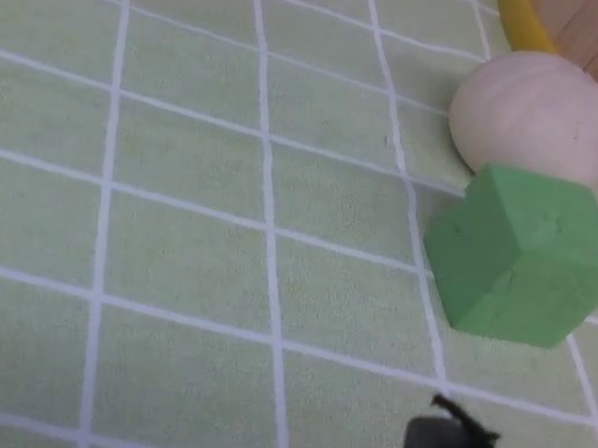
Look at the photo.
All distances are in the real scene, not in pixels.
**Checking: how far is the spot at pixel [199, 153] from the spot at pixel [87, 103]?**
They're about 35 millimetres apart.

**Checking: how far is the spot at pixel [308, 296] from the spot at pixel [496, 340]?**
They're about 58 millimetres apart.

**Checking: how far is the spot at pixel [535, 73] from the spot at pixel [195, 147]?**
They're about 112 millimetres apart.

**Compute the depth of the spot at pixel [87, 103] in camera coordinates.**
I'd say 288 millimetres.

